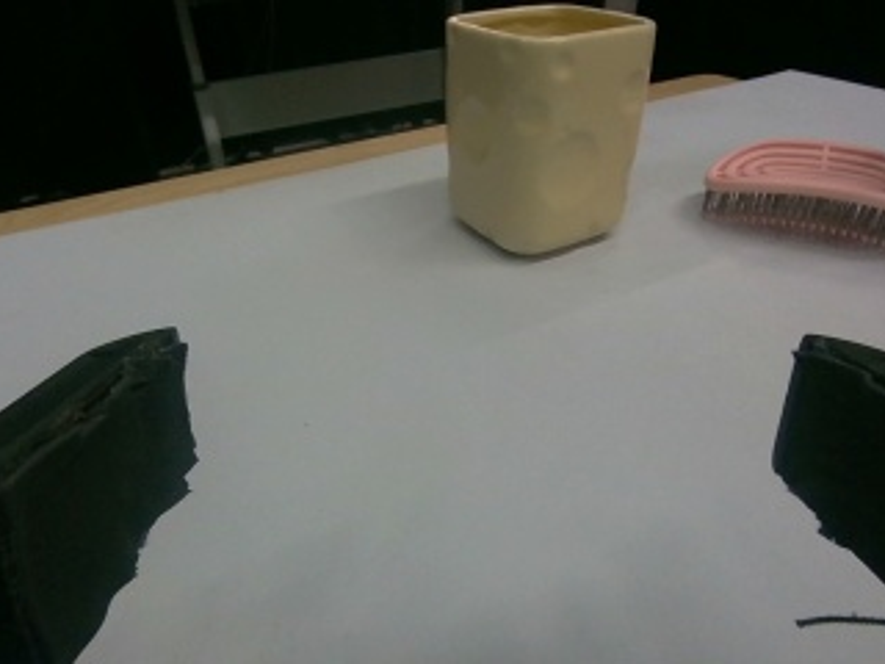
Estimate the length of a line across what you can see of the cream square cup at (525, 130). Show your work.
True size: about 9.8 cm
Opposite edges: (449, 130), (640, 130)
Apparent size = 640 - 449 = 191 px
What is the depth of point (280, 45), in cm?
166.6
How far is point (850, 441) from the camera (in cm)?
7.6
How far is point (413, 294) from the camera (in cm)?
30.3
